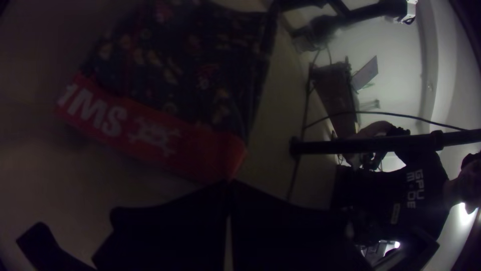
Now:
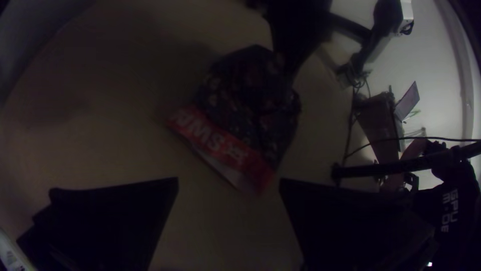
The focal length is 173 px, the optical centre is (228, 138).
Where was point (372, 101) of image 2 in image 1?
[329, 70]
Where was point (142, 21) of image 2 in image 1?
out of view
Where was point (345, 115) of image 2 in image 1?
[302, 81]
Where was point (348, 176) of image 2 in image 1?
[311, 153]
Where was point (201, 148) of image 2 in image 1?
[94, 137]
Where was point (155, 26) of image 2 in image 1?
out of view
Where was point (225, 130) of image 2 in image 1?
[128, 103]
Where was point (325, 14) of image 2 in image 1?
out of view
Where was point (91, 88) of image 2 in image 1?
out of view
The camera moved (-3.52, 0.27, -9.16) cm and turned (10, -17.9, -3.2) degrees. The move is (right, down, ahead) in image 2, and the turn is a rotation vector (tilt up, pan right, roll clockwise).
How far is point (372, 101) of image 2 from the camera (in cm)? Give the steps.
Match in image 1: (329, 70)
Lens distortion: too large to triangulate
Estimated depth ≈ 73.4 cm
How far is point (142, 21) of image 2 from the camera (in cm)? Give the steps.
Match in image 1: out of view, so can't triangulate
Estimated depth ≈ 25.9 cm
